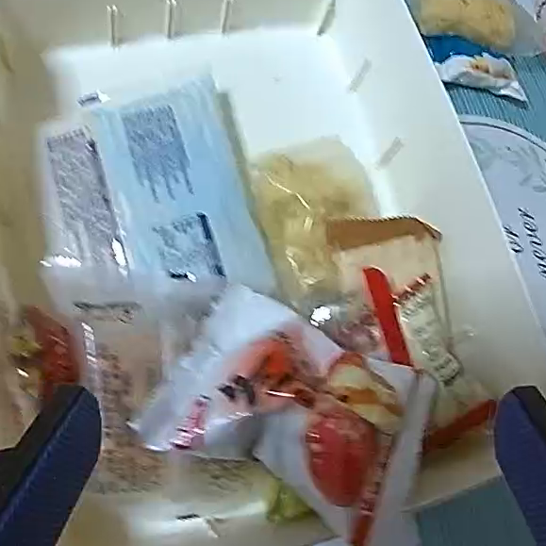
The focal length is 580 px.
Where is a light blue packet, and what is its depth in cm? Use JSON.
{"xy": [176, 186], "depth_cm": 29.9}
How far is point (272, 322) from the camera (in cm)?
23.3
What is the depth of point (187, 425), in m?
0.200
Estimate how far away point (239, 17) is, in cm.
36.8
